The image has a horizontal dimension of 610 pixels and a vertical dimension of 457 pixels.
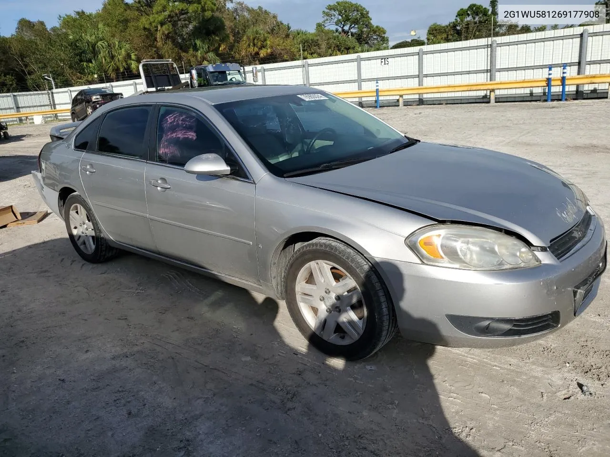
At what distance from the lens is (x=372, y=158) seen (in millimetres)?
3553

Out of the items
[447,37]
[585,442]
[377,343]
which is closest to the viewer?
[585,442]

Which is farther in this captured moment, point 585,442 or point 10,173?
point 10,173

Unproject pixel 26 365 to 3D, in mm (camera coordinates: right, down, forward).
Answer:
(-1815, 896, 3273)

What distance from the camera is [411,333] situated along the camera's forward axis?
271cm

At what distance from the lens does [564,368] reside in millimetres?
2836

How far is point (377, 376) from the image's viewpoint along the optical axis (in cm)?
288

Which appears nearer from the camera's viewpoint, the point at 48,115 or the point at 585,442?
the point at 585,442

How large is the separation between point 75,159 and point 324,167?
2705mm

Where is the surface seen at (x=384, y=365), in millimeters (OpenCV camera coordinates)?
(471, 815, 2980)

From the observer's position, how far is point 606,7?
125ft

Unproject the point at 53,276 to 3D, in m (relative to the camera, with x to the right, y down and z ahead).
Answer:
(-2.40, 0.46, 4.79)

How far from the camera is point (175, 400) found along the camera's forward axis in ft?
9.18

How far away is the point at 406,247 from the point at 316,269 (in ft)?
2.00

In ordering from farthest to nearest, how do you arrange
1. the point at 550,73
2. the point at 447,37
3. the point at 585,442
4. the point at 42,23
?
1. the point at 42,23
2. the point at 447,37
3. the point at 550,73
4. the point at 585,442

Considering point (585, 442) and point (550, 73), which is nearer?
point (585, 442)

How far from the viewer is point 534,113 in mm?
14469

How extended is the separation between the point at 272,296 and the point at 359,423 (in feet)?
3.69

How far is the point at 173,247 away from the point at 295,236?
48.8 inches

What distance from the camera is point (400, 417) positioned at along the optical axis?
99.6 inches

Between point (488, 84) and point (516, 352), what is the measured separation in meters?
17.1

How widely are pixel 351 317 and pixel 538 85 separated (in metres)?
17.0

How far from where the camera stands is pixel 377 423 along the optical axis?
250cm
